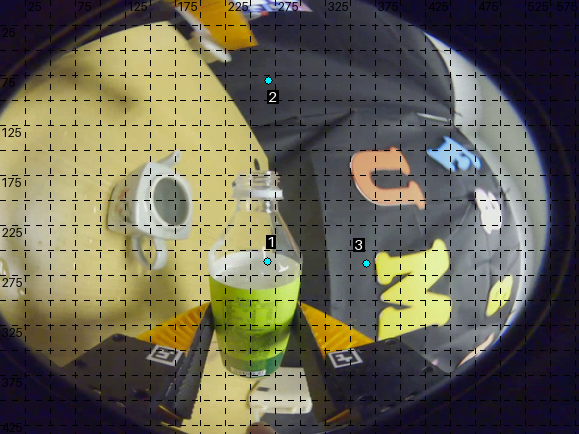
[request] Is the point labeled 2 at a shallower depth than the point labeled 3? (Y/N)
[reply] N
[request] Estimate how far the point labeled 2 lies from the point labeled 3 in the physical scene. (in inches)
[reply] about 36.6 inches
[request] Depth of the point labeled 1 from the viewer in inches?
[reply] about 3.8 inches
